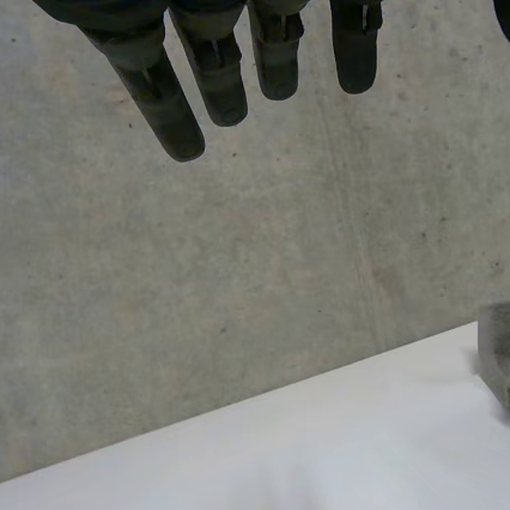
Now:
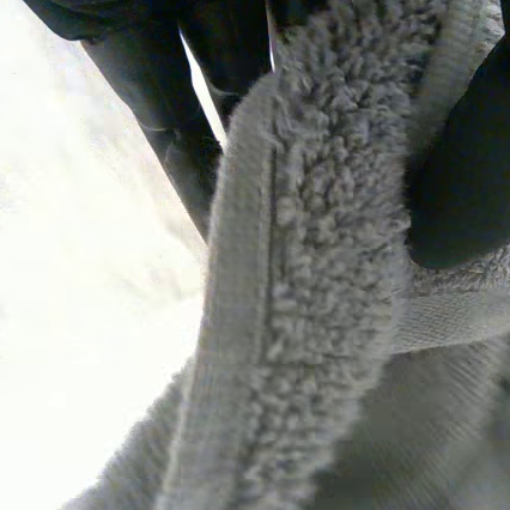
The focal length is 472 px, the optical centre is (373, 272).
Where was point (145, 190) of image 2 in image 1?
[356, 230]
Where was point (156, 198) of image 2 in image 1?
[364, 238]
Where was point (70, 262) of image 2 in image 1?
[284, 292]
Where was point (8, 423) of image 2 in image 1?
[226, 440]
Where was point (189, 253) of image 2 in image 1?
[386, 294]
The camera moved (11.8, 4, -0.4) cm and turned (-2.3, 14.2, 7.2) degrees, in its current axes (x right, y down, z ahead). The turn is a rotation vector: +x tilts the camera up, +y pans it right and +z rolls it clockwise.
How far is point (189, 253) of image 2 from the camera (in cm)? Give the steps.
In image 1: (386, 294)
Lens distortion: small
Without the rotation = (386, 294) rotated by (2.3, -14.2, -7.2) degrees = (269, 281)
Disparity in x = 269 - 189 = 80 px
Pixels from centre = 269 - 373 = -104 px
Depth = (focal length · move right - pixels from centre · move ahead) / disparity = (472 · 11.8 - (-104) · (-0.4)) / 80 = (5569.6 - 41.6) / 80 = 5528 / 80 = 69.1 cm
